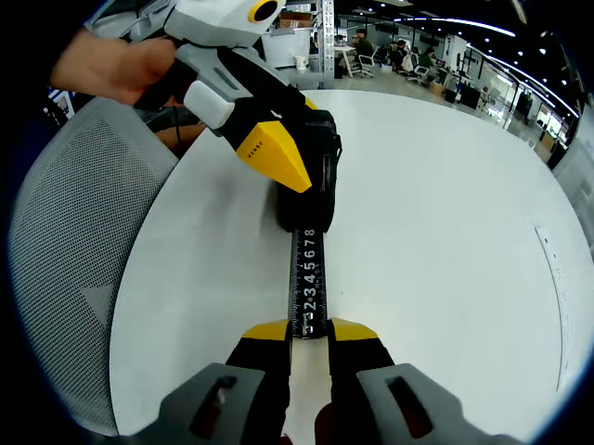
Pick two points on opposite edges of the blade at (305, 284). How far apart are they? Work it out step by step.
Real size ~ 2.2 cm
Opposite edges: (291, 284), (325, 284)
Size in pixels = 325 - 291 = 34 px
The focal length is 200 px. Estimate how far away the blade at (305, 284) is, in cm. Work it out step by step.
Distance from the camera = focal length * real size / size in pixels = 200 * 2.2 / 34 = 12.9 cm
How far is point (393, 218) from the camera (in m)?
0.17
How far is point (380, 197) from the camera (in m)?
0.19
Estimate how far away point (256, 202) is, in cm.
19.5
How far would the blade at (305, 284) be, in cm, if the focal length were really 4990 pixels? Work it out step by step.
Distance from the camera = focal length * real size / size in pixels = 4990 * 2.2 / 34 = 322.9 cm
